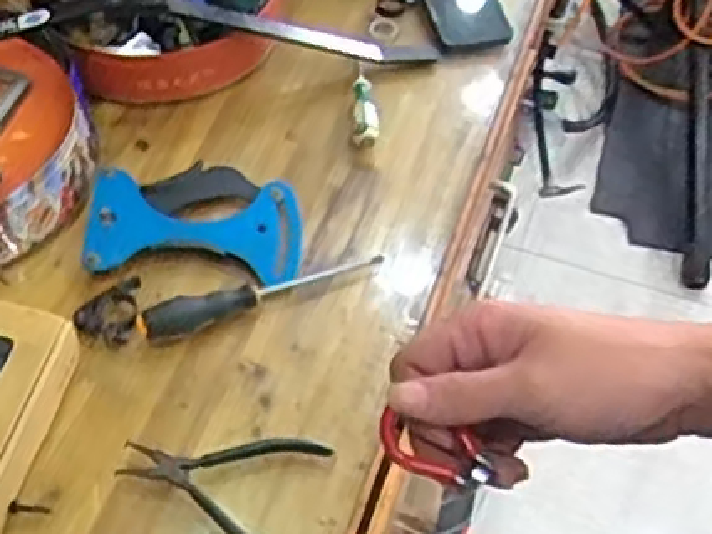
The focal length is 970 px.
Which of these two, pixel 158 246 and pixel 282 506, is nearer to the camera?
pixel 282 506

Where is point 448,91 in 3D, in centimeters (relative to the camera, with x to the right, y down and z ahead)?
(9.3, -18.4, 103.8)

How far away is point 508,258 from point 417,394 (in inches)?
59.62

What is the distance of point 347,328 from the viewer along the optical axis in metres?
0.840

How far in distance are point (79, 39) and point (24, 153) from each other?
0.687 ft

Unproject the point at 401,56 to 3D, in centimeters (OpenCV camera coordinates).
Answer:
(4.7, -22.9, 106.4)

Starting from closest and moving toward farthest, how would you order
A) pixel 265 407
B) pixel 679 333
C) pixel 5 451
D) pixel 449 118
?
pixel 679 333, pixel 5 451, pixel 265 407, pixel 449 118

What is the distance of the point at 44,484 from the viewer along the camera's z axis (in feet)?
2.375

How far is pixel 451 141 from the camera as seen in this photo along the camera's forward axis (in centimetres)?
101.0

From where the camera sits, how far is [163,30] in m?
1.021

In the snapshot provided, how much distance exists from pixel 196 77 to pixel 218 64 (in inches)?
1.03

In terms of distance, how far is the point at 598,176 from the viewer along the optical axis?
2.067 metres

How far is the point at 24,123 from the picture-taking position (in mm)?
872

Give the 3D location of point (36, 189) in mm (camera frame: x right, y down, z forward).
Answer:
(-280, -67, 820)

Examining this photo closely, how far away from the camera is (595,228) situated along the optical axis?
6.696 feet

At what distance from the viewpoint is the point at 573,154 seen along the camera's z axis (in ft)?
6.721

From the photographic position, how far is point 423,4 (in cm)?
109.4

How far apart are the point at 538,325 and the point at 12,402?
43.9 cm

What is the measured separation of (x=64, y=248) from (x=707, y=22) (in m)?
1.884

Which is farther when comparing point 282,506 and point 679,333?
point 282,506

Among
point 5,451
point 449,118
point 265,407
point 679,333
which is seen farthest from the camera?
point 449,118

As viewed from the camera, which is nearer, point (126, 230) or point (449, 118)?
point (126, 230)

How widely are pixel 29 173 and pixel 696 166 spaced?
65.70 inches
